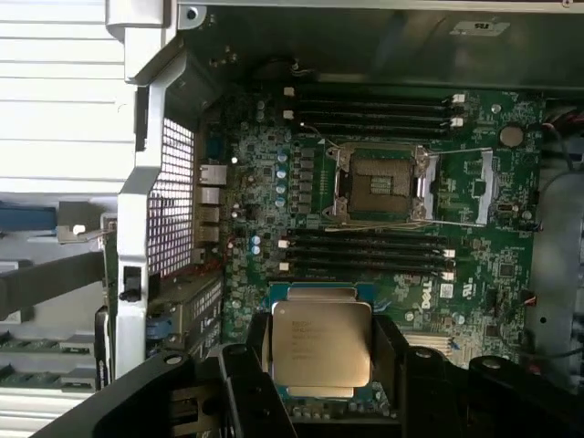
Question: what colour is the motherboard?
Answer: The motherboard is green.

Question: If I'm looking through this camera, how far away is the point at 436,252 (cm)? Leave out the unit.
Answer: 33

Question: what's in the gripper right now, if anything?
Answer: It's holding a square metal-topped CPU between its black fingers.

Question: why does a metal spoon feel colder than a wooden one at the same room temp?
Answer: Metal conducts heat away from your skin faster than wood does.

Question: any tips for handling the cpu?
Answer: Hold it by its edges and keep anything from touching the contacts underneath.

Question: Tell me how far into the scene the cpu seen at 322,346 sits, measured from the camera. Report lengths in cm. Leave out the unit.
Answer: 13

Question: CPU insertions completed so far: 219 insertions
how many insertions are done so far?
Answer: 219 insertions

